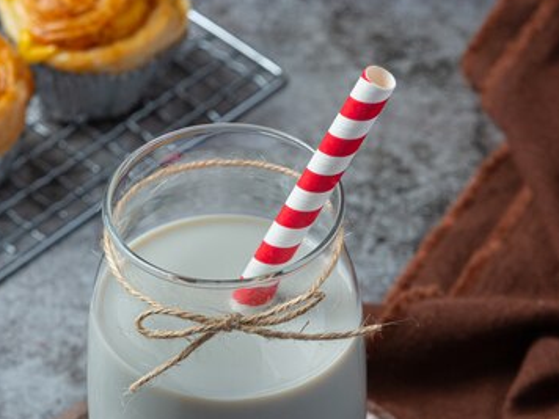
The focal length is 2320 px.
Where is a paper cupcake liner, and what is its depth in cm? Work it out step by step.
Position in the image: (94, 90)
Edge pixels: (41, 99), (165, 66)
Apparent span = sqrt((165 - 41)**2 + (99 - 66)**2) = 128 px
Real span ~ 4.6 cm
Depth = focal length * real span / apparent span = 2320 * 4.6 / 128 = 83.4 cm
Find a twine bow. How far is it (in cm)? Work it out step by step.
Position in the image: (228, 320)
Edge pixels: (137, 320), (379, 327)
Apparent span = sqrt((379 - 137)**2 + (327 - 320)**2) = 242 px
Real span ~ 5.9 cm
Depth = focal length * real span / apparent span = 2320 * 5.9 / 242 = 56.6 cm
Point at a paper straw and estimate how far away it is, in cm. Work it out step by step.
Position in the image: (319, 182)
Edge pixels: (244, 305), (385, 69)
Apparent span = sqrt((385 - 244)**2 + (305 - 69)**2) = 275 px
Real span ~ 6.7 cm
Depth = focal length * real span / apparent span = 2320 * 6.7 / 275 = 56.5 cm
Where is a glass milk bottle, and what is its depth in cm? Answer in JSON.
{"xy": [230, 402], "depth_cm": 58.2}
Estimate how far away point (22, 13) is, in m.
0.815
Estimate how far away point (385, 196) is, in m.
0.801
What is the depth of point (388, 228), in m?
0.788
